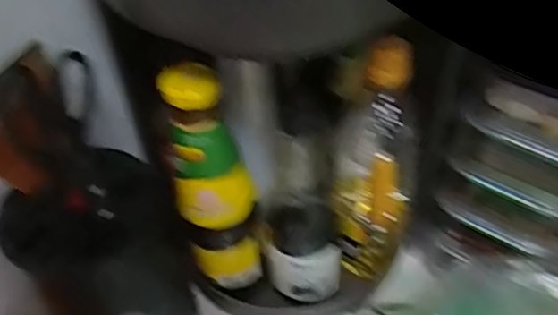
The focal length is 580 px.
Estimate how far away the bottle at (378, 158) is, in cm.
50.0
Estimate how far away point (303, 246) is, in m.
0.506
